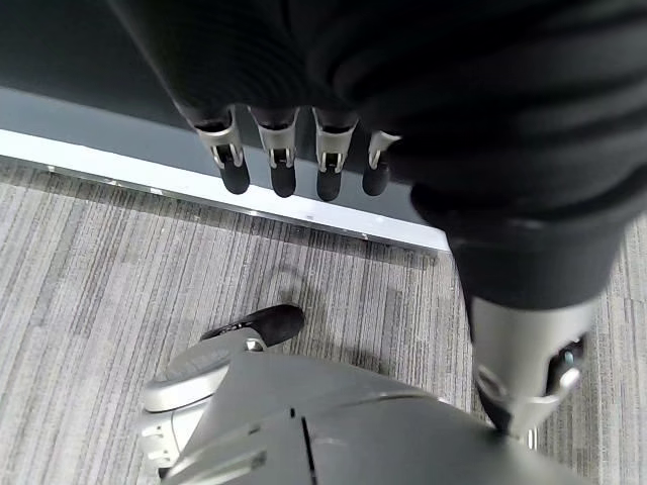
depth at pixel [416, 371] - 62 cm
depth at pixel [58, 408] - 49 cm
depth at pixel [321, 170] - 17 cm
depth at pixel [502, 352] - 7 cm
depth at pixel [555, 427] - 66 cm
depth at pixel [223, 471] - 9 cm
